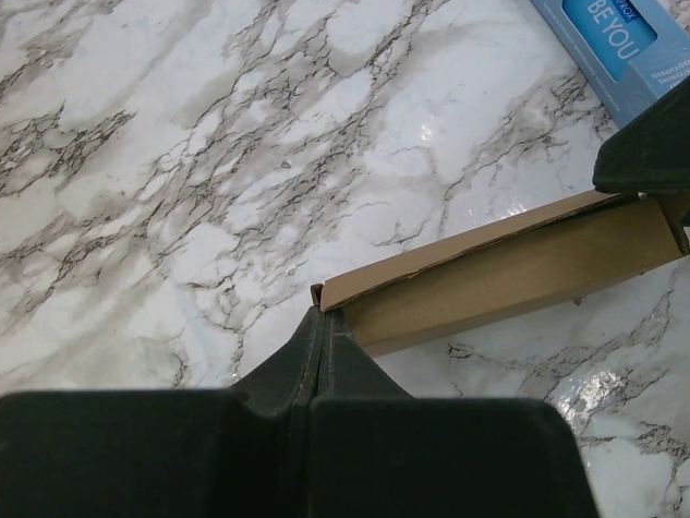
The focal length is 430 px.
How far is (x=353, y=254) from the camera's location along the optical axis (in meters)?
0.245

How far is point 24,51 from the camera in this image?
322 mm

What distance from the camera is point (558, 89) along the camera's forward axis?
10.35 inches

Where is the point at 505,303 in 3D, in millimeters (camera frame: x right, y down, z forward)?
(56, 16, 148)

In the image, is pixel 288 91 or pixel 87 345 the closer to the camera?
pixel 87 345

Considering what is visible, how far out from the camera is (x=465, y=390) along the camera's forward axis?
21.6cm

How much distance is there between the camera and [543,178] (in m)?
0.246

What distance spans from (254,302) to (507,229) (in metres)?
0.149

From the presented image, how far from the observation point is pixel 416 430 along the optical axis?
31 mm

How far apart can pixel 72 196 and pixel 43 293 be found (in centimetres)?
6.5

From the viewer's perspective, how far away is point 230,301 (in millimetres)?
244

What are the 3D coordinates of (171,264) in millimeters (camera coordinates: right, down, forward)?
(-104, 3, 255)

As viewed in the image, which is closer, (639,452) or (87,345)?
(639,452)

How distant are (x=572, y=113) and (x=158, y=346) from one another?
280 mm

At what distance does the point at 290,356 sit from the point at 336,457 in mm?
69

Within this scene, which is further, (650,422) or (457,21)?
(457,21)

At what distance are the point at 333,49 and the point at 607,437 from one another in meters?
0.280

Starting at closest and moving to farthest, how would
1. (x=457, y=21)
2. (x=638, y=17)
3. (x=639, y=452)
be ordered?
(x=639, y=452) → (x=638, y=17) → (x=457, y=21)

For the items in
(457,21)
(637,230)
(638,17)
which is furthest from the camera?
(457,21)

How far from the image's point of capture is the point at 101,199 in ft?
0.902

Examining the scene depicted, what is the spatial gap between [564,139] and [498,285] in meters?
0.152

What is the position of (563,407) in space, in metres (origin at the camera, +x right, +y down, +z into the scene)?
(0.108, 0.074, 0.209)

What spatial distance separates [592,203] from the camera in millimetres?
144
